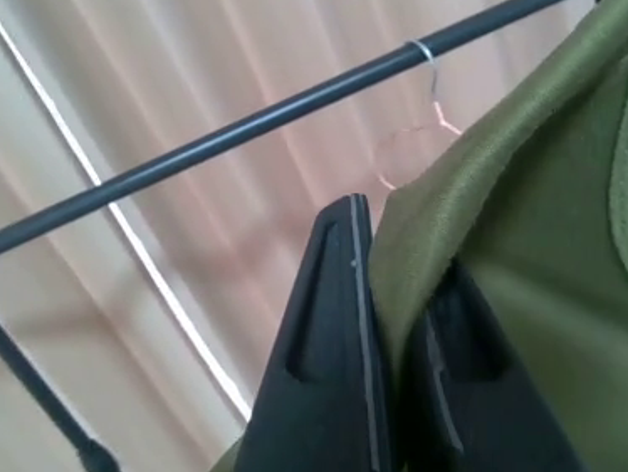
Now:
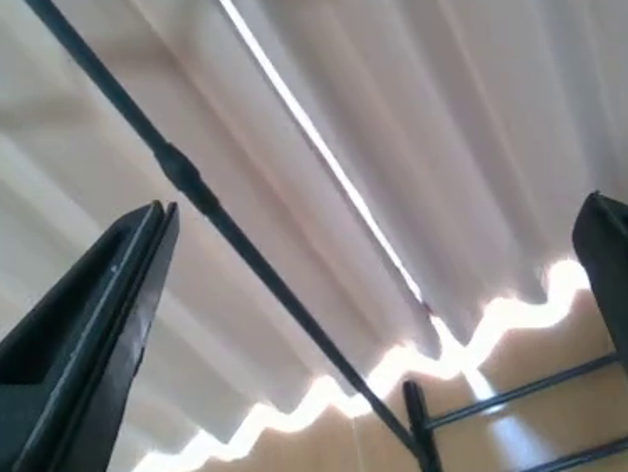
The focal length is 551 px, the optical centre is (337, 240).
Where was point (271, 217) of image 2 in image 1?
[185, 465]
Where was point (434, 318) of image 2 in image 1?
out of view
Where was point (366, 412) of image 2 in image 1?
out of view
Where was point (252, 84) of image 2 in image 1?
[179, 351]
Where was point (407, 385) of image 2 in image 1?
out of view
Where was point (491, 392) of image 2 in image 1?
out of view
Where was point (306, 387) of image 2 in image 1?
out of view
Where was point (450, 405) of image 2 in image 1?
out of view
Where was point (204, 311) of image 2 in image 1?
out of view
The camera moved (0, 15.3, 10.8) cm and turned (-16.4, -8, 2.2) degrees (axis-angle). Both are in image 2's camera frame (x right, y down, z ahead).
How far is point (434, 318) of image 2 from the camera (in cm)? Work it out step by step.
Match in image 1: out of view, so can't triangulate
Depth ≈ 113.3 cm
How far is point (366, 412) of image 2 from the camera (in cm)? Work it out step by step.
Match in image 1: out of view, so can't triangulate
Depth ≈ 121.3 cm
